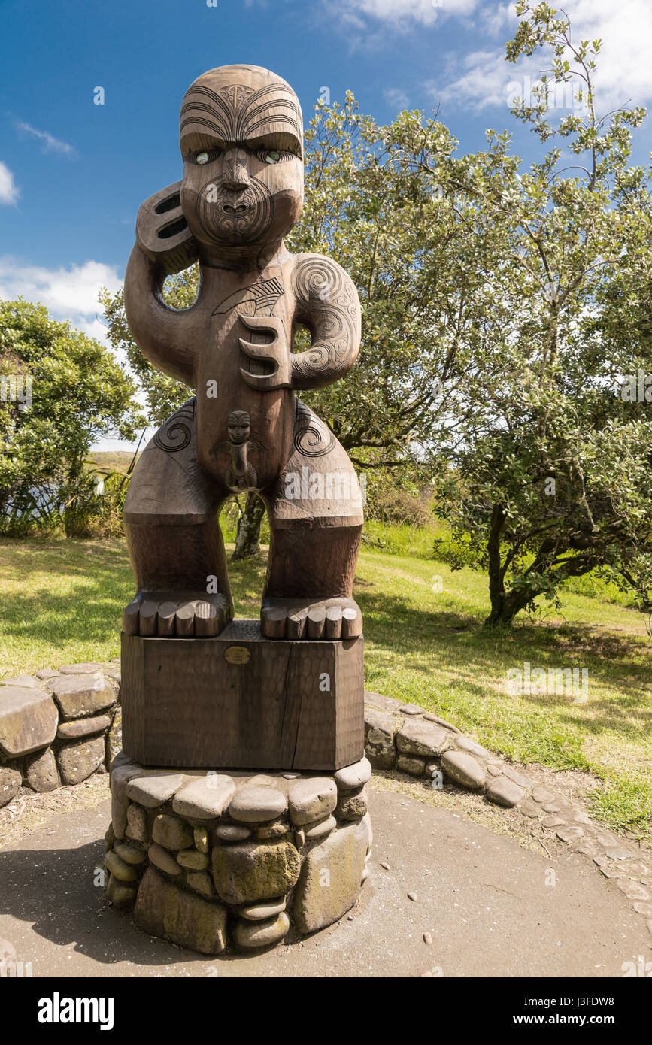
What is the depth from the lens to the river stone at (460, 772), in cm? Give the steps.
Edges: (440, 761), (485, 778)
Physical size across the view ≈ 28.8 cm
Apparent size = √((485 − 440)² + (778 − 761)²) = 48 px
Focal length ≈ 610 px
Distance from the camera = focal length × physical size ÷ apparent size = 610 × 28.8 ÷ 48 = 366.0 cm
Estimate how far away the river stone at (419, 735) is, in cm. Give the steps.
Edges: (395, 737), (447, 737)
Physical size across the view ≈ 32.5 cm
Apparent size = 447 − 395 = 52 px
Distance from the camera = focal length × physical size ÷ apparent size = 610 × 32.5 ÷ 52 = 381.2 cm
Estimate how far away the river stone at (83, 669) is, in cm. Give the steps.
Edges: (58, 670), (103, 667)
Physical size across the view ≈ 31.1 cm
Apparent size = √((103 − 58)² + (670 − 667)²) = 45 px
Distance from the camera = focal length × physical size ÷ apparent size = 610 × 31.1 ÷ 45 = 421.6 cm
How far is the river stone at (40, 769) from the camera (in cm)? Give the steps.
Edges: (46, 748), (46, 792)
Physical size across the view ≈ 25.3 cm
Apparent size = 792 − 748 = 44 px
Distance from the camera = focal length × physical size ÷ apparent size = 610 × 25.3 ÷ 44 = 350.8 cm
